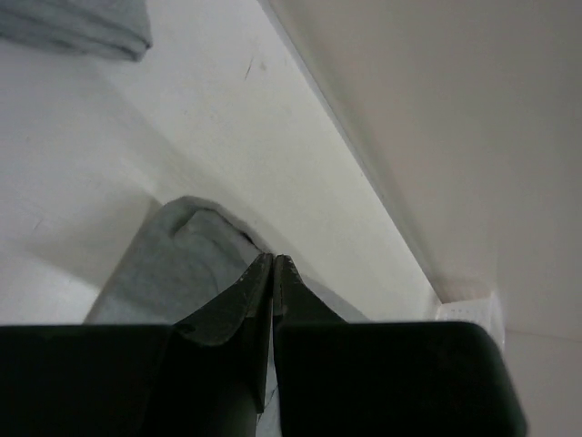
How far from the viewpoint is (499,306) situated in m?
0.736

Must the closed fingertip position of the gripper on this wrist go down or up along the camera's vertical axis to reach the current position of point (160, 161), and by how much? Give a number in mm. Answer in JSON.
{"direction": "up", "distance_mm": 60}

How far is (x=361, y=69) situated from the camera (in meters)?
0.383

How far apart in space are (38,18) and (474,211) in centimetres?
52.6

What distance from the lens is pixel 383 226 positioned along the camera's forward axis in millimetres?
534

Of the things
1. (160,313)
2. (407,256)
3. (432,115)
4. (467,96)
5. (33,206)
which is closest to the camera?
(33,206)

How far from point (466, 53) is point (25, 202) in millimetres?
368

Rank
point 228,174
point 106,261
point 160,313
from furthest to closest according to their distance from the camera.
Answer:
point 228,174, point 160,313, point 106,261

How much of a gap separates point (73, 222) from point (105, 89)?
0.085 metres

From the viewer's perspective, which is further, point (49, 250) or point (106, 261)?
point (106, 261)

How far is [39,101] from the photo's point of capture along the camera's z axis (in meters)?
0.191

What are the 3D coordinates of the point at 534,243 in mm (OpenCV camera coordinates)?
(371, 30, 521)

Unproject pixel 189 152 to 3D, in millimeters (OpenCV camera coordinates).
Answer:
(-71, -53, 266)

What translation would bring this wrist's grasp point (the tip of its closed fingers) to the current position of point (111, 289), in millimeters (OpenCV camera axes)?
(-104, 24, 72)

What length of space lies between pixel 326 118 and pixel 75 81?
0.886 feet

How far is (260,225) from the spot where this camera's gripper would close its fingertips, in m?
0.178

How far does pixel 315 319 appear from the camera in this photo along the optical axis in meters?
0.080

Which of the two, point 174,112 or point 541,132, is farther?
point 541,132

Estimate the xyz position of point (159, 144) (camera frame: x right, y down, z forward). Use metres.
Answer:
(-0.087, -0.055, 0.247)

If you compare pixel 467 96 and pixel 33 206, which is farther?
pixel 467 96

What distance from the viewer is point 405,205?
0.556 metres

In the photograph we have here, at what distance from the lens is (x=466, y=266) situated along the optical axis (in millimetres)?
648

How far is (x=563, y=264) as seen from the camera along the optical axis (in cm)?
54.0

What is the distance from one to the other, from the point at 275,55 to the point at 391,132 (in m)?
0.180

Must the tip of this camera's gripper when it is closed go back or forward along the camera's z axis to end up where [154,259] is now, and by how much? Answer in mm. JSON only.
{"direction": "forward", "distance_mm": 93}

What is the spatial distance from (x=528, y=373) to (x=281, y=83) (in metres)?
0.843

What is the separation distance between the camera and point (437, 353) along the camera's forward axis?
0.102 feet
